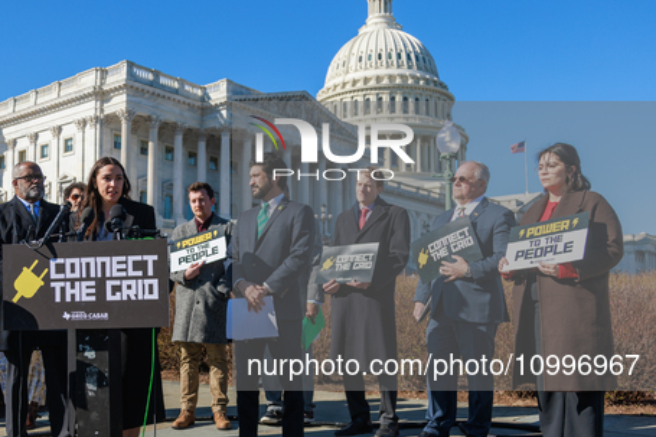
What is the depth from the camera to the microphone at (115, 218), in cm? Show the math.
Edges: (120, 204), (113, 233)
Actual size parallel to the image plane ≈ 19.2 cm
Size in pixels = √((120 − 113)² + (233 − 204)²) = 30 px
Focal length ≈ 690 px
Distance = focal length × actual size / size in pixels = 690 × 19.2 / 30 = 441.6 cm
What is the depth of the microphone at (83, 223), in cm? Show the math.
Edges: (87, 206), (82, 240)
Actual size parallel to the image plane ≈ 24.0 cm
Size in pixels = √((87 − 82)² + (240 − 206)²) = 34 px
Distance = focal length × actual size / size in pixels = 690 × 24.0 / 34 = 487.1 cm
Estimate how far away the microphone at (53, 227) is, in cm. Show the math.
Edges: (68, 202), (40, 247)
Actual size parallel to the image plane ≈ 36.8 cm
Size in pixels = √((68 − 40)² + (247 − 202)²) = 53 px
Distance = focal length × actual size / size in pixels = 690 × 36.8 / 53 = 479.1 cm
